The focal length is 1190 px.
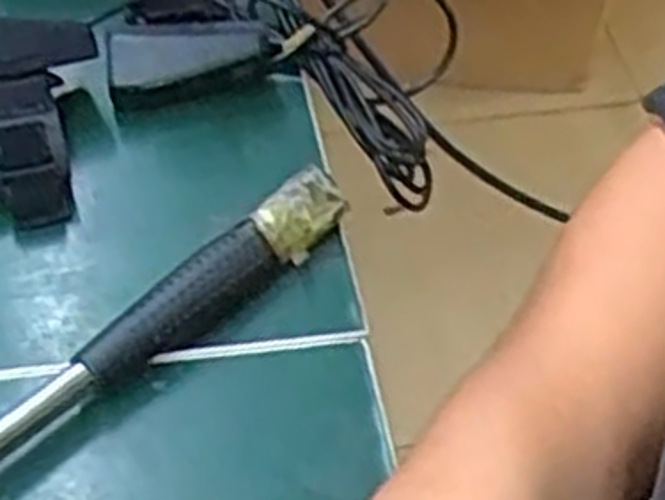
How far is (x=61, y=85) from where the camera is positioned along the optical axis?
52.3cm

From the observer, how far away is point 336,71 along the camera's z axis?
557mm

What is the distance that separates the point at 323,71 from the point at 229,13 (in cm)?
5.3

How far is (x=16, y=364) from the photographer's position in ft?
1.46

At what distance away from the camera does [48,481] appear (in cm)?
41.4

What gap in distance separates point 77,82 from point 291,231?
0.13 meters

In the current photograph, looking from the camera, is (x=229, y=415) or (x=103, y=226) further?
(x=103, y=226)

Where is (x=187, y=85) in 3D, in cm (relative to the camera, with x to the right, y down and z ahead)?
(-6.5, -7.2, 53.5)

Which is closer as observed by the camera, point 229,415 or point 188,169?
point 229,415

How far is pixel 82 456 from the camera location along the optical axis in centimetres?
42.2

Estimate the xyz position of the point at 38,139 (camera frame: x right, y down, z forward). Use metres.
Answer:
(-0.121, -0.045, 0.491)

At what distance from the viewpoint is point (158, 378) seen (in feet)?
1.46

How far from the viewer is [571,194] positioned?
1719 millimetres

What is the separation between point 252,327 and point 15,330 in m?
0.09

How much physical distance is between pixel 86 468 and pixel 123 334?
0.05 m

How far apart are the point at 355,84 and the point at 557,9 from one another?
926mm

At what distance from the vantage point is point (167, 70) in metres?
0.52

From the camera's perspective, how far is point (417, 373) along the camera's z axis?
135.3cm

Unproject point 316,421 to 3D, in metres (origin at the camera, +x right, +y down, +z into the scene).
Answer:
(-0.006, 0.064, 0.440)

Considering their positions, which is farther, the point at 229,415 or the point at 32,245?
the point at 32,245

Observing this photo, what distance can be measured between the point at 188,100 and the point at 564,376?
257 mm
